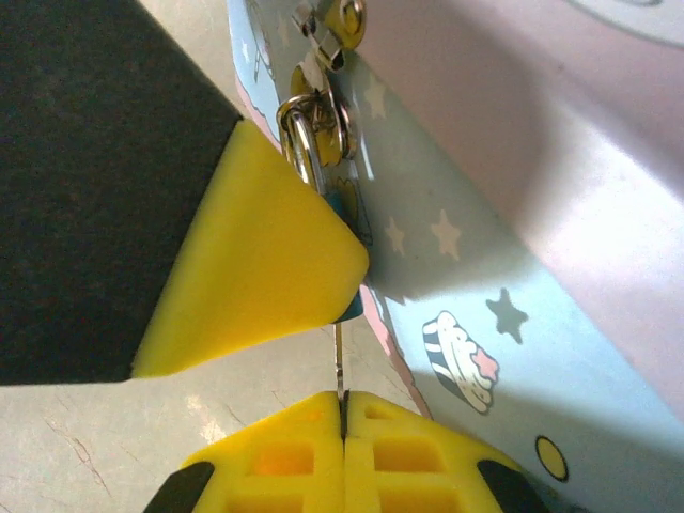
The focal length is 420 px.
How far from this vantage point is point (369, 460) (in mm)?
65

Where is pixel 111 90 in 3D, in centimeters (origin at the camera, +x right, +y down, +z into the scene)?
(-2.2, -1.6, 4.1)

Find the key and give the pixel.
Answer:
[339,358]

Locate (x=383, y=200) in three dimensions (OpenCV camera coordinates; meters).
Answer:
(0.008, -0.010, 0.076)

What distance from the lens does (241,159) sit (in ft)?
0.156

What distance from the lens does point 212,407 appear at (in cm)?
17.6

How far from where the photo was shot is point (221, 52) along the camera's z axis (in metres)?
0.243

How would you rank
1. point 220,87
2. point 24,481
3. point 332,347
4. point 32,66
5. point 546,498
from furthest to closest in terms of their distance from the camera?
point 220,87, point 24,481, point 332,347, point 546,498, point 32,66

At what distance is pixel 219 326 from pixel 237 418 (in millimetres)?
133

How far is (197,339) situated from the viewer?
0.171ft

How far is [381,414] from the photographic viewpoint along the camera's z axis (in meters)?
0.080

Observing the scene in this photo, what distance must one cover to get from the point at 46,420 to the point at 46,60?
0.214 meters

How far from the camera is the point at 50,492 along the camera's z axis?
7.27 inches

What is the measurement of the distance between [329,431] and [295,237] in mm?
36

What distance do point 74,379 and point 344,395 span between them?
0.172ft

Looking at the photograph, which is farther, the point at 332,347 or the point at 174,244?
the point at 332,347

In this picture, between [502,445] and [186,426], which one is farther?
[186,426]

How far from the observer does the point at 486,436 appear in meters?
0.071
